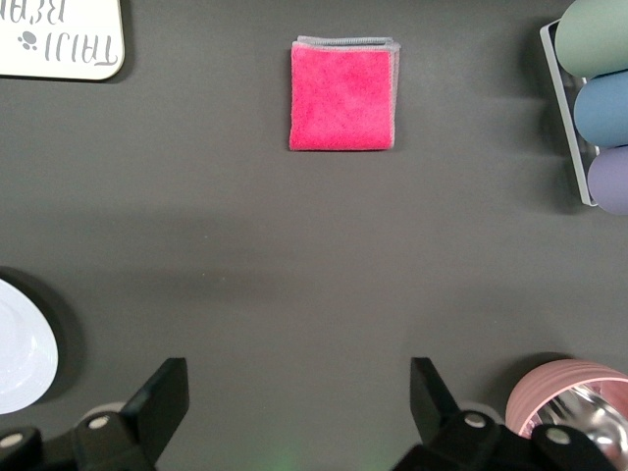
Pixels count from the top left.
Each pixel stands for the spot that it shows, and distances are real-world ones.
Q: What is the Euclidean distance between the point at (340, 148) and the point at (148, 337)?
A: 36.2 cm
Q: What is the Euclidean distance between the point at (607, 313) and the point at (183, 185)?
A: 59.3 cm
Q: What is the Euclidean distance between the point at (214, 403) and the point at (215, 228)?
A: 26.4 cm
